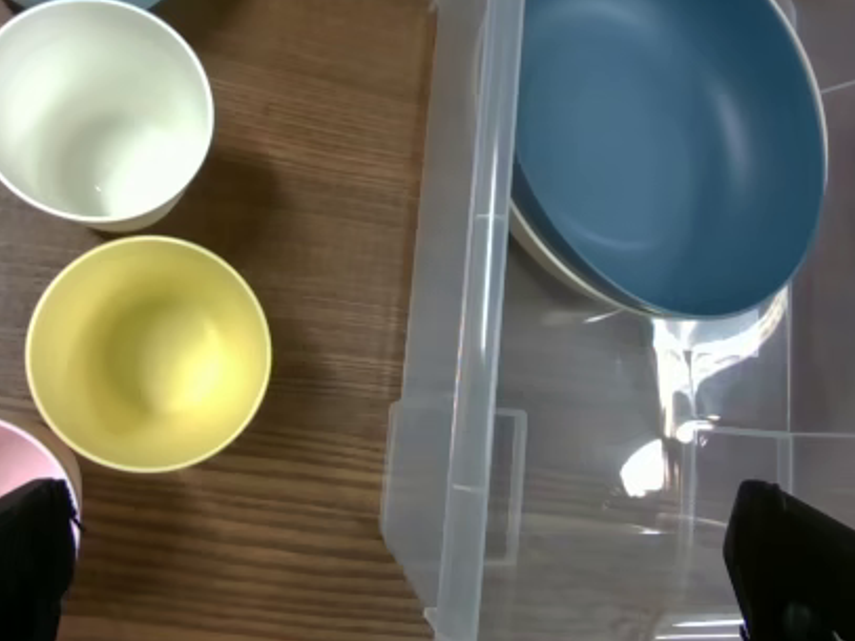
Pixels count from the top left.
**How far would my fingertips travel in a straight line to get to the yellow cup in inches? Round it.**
Approx. 9 in

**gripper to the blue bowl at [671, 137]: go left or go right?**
Right

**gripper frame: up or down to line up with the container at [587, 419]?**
Down

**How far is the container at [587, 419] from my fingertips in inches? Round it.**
Approx. 11 in

